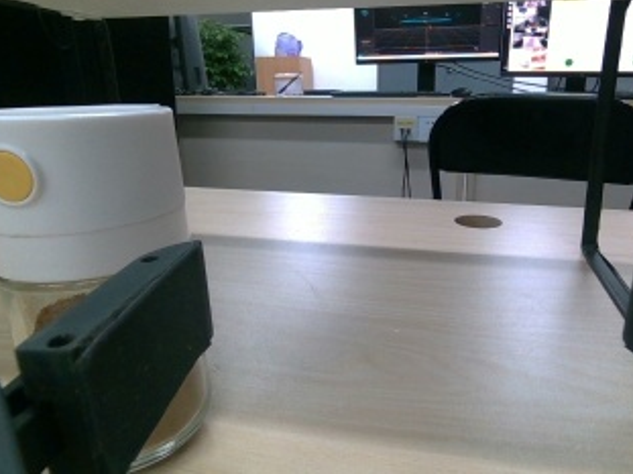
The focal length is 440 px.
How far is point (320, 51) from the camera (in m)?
4.383
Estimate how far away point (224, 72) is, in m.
4.224
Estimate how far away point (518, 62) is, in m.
1.666
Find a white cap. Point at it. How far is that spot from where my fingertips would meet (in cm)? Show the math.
Where the fingertips would meet: at (410, 254), depth ≈ 11.2 cm
White cap: at (72, 169), depth ≈ 12.3 cm
Forward = object depth - fingertip depth = 12.3 - 11.2 = 1.1 cm
Right of the fingertips ≈ -9.4 cm
Down from the fingertips ≈ -2.3 cm
Total distance = sqrt(forward^2 + right^2 + down^2) = sqrt(1.1^2 + (-9.4)^2 + (-2.3)^2) = 9.7 cm
